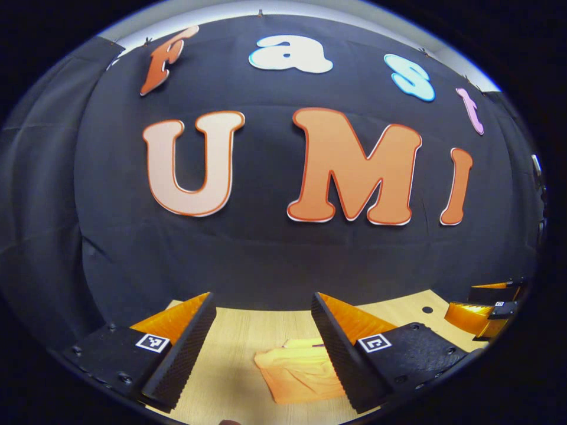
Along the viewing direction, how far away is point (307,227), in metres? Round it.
0.48 meters
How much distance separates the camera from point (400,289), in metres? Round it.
0.56 meters
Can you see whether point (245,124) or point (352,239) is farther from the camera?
point (352,239)
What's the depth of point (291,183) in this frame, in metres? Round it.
0.45 meters
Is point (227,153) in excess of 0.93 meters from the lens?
no
